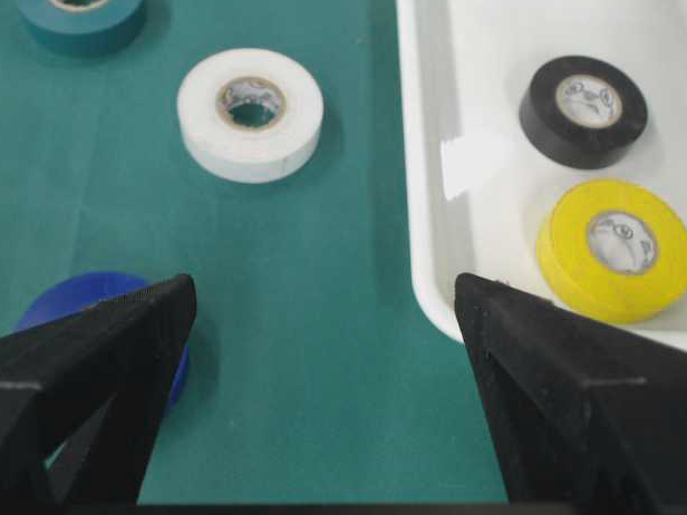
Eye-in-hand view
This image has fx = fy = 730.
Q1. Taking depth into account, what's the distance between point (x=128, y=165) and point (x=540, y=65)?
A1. 9.7 in

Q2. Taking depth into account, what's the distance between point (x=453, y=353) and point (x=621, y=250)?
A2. 4.1 in

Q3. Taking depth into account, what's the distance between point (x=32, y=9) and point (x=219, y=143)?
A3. 5.3 in

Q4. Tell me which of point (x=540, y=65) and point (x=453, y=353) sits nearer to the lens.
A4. point (x=453, y=353)

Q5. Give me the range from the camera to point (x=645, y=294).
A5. 13.6 in

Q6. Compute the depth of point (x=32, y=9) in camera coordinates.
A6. 15.4 in

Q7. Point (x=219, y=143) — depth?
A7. 14.4 in

